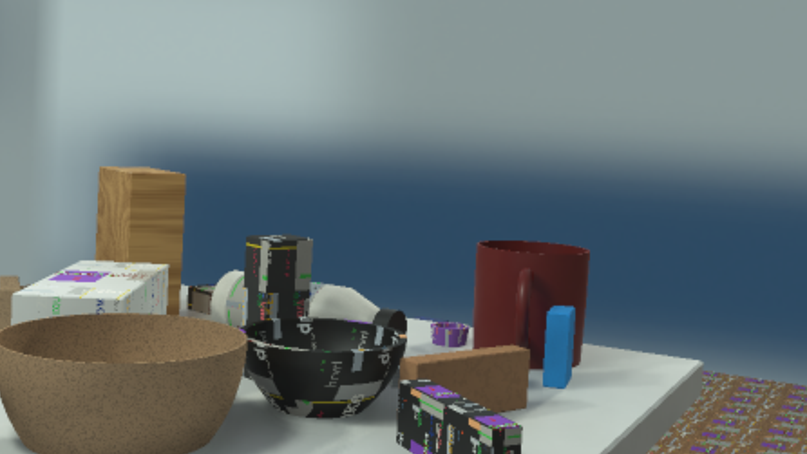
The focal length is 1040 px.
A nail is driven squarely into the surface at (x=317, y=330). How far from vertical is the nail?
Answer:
79°
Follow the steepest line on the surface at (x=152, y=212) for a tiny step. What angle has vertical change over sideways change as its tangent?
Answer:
90°
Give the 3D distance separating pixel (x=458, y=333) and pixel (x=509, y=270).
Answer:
9.3 centimeters
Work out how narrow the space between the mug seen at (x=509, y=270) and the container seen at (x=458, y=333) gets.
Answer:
1.1 centimeters
